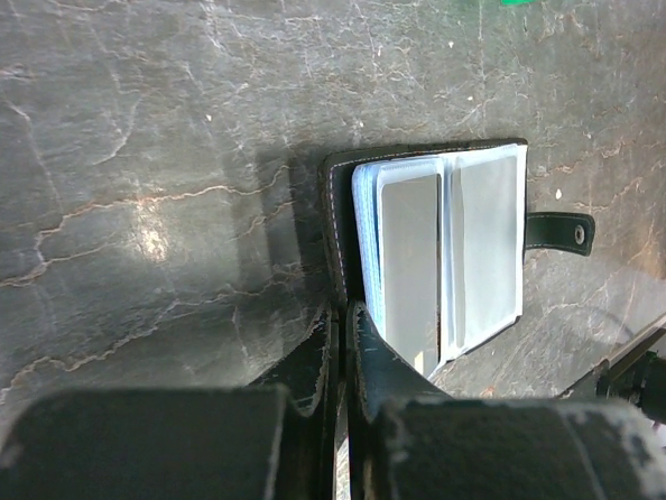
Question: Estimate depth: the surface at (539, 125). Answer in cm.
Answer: The camera is 24.5 cm from the surface at (539, 125).

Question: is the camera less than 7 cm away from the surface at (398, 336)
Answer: no

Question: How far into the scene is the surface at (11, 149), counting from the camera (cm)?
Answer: That's 9.8 cm.

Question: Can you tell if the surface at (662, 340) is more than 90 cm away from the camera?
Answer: no

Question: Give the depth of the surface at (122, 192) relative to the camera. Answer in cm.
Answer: Depth: 11.3 cm.

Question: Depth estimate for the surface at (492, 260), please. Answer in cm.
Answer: Maybe 21.1 cm.

